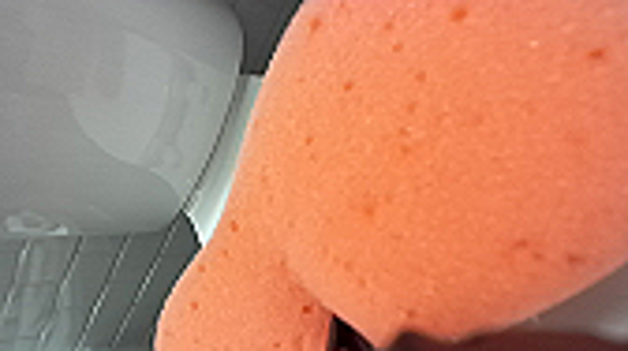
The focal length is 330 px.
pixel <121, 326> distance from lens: 31.9in.
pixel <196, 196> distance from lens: 17.7in.
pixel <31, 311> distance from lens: 25.5in.
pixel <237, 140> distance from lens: 15.9in.
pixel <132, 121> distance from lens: 13.9in.
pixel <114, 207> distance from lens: 16.0in.
